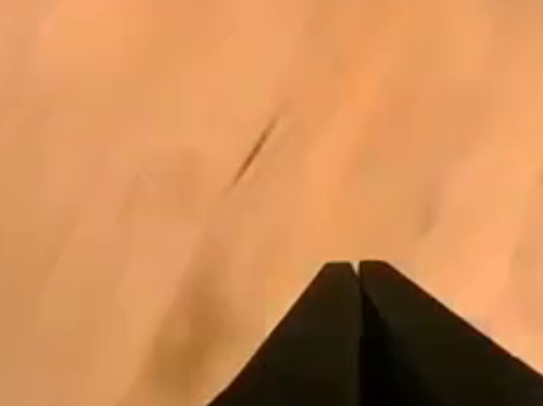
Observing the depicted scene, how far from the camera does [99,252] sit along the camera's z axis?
0.980ft

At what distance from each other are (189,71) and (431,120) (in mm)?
125

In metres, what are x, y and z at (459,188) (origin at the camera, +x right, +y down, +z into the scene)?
(0.093, -0.007, 0.376)

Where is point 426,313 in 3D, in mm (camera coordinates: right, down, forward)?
(18, 12, 87)

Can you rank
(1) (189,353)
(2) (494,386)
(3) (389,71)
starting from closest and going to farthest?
1. (2) (494,386)
2. (1) (189,353)
3. (3) (389,71)

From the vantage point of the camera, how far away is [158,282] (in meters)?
0.31

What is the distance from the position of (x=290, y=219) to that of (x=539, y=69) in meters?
0.17

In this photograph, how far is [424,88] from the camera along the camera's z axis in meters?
0.37

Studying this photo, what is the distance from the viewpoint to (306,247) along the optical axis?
33.8cm

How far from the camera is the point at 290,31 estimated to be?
340 mm

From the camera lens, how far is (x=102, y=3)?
0.995ft

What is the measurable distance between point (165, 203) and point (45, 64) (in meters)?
0.07

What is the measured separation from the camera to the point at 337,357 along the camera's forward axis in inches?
2.98

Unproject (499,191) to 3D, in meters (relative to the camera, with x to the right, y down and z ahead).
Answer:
(0.116, -0.006, 0.387)

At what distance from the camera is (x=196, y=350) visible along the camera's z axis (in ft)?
1.03

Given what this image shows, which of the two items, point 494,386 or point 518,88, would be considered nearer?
point 494,386

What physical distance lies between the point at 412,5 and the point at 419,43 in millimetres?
19

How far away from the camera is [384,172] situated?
0.36m

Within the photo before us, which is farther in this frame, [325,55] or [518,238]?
[518,238]

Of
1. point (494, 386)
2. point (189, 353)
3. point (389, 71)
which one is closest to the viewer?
point (494, 386)

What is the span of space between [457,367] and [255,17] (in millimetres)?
278

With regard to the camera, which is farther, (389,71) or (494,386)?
(389,71)

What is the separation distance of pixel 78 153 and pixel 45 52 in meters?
0.04
